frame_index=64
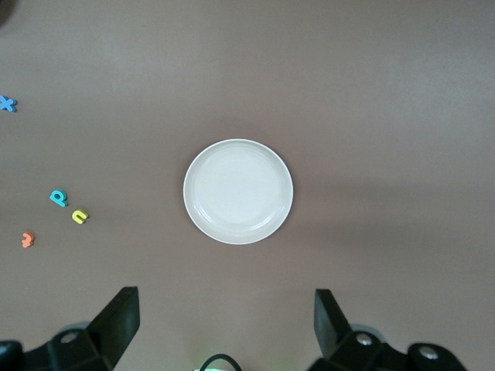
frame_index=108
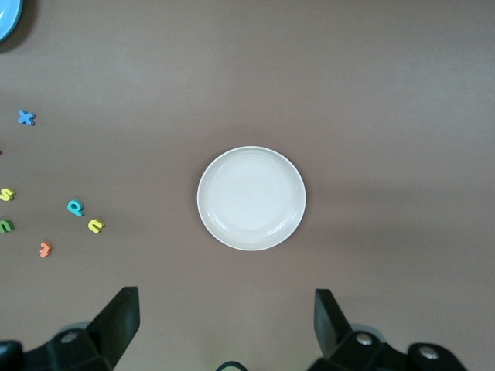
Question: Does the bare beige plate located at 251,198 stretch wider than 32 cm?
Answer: Nope

